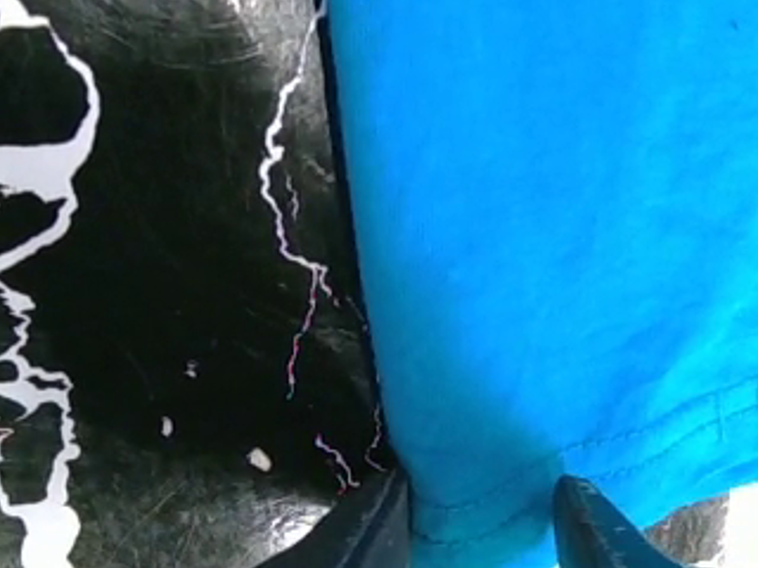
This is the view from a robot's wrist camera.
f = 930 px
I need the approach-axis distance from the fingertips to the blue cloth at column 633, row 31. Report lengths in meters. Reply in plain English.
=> The blue cloth at column 633, row 31: 0.039 metres.
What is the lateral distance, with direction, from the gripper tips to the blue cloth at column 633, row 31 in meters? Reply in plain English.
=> About 0.022 metres right.
